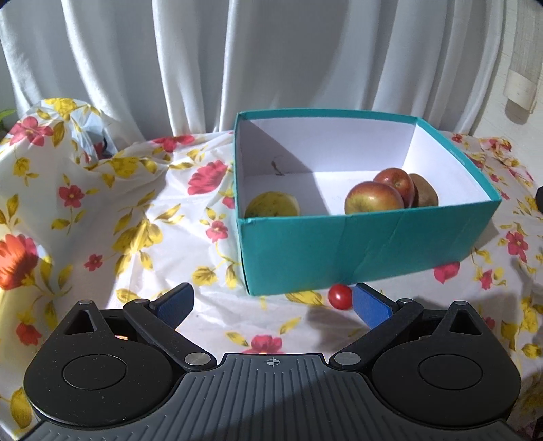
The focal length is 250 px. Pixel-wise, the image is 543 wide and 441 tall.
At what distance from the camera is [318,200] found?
1.147ft

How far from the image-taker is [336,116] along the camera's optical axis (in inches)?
13.00

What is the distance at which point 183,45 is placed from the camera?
328mm

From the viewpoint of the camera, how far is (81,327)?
68 mm

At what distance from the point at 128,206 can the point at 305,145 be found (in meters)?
0.286

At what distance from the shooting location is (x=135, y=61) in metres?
0.358

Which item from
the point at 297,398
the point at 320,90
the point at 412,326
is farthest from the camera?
the point at 320,90

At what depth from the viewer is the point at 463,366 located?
0.047 metres

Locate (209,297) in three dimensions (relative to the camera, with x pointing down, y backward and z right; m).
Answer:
(0.076, -0.248, -0.064)

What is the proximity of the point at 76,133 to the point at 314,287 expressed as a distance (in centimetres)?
47.6

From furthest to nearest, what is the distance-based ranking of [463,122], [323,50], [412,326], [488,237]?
[463,122], [323,50], [488,237], [412,326]

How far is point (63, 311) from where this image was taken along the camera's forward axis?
0.218m

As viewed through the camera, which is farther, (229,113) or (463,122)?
(463,122)

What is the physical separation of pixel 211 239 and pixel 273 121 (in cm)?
17.8

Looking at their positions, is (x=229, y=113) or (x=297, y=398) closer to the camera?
(x=297, y=398)

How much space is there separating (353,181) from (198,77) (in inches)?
12.84

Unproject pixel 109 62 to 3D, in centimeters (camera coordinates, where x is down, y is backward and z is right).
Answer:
(-29.5, -32.4, -29.8)

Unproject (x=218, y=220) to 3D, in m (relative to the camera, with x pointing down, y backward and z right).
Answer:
(-0.004, -0.312, -0.066)

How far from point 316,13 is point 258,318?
50.2 cm

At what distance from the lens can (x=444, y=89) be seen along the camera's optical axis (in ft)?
1.547

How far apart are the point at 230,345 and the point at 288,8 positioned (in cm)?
50.7

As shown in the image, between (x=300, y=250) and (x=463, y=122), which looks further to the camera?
(x=463, y=122)

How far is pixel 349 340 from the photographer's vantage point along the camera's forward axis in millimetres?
212
